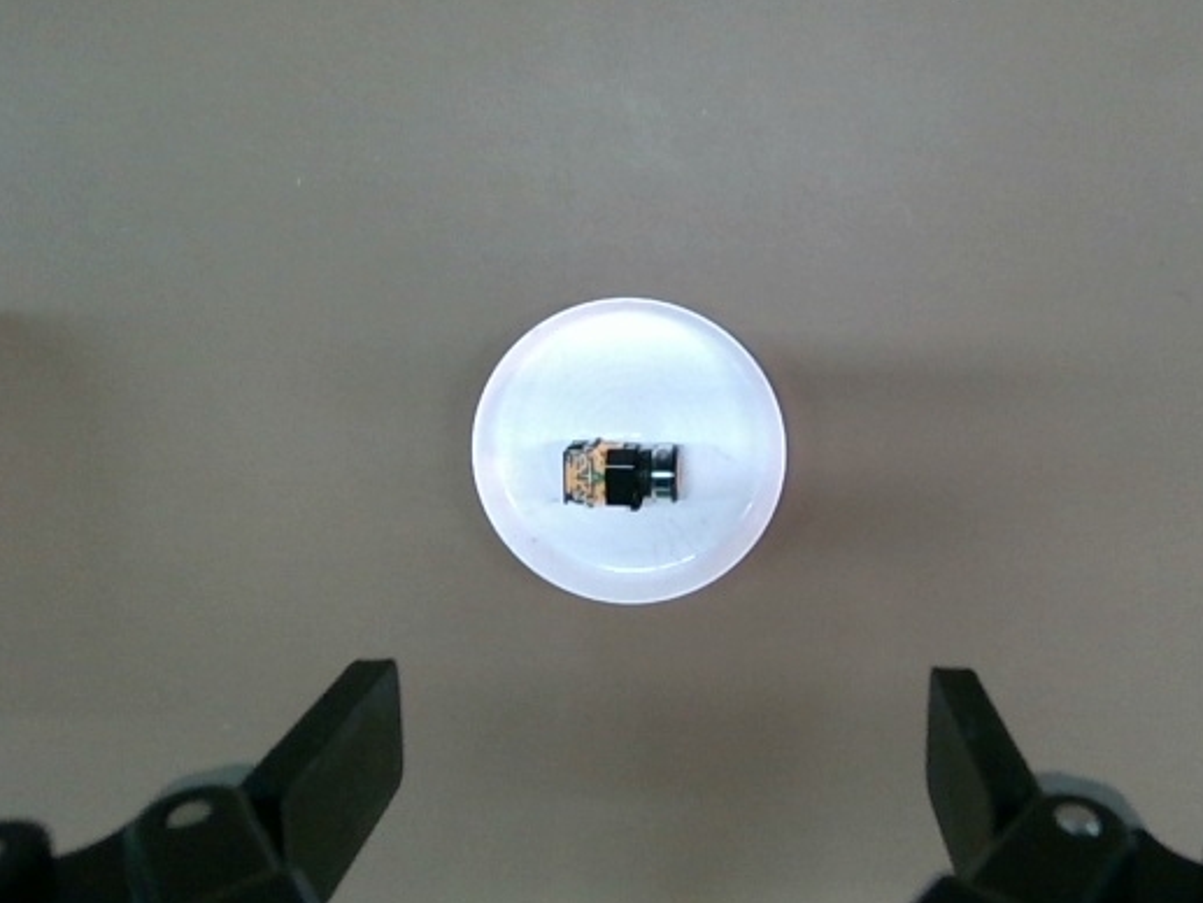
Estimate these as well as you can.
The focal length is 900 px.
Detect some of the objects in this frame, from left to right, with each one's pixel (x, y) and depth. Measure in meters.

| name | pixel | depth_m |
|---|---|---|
| small black orange motor | [599, 471] | 0.517 |
| white round plate | [634, 368] | 0.536 |

